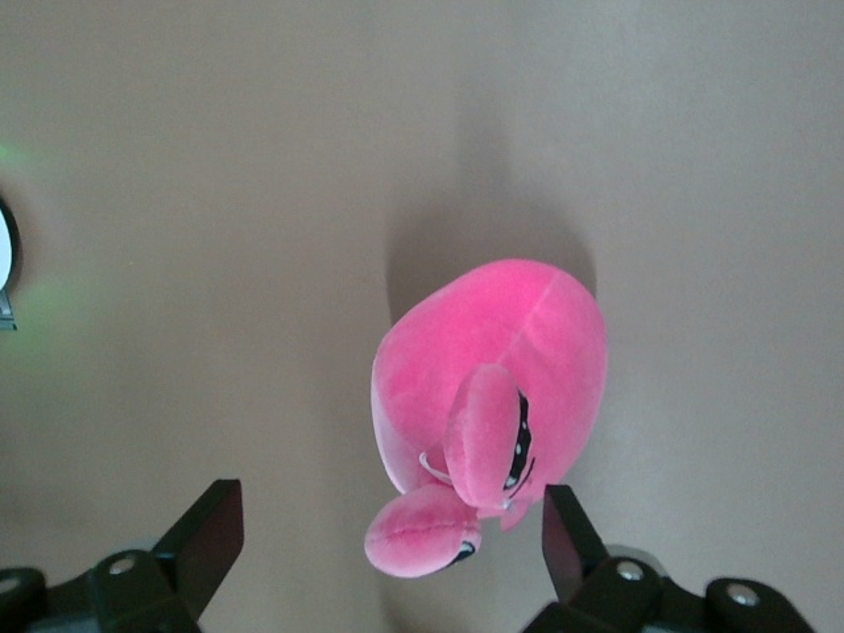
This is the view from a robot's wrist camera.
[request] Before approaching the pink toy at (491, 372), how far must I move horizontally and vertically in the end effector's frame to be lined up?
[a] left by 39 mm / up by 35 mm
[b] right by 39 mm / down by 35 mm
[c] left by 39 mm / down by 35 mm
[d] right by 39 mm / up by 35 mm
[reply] d
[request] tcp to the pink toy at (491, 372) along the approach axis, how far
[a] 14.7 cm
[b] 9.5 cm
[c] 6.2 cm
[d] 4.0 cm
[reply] c
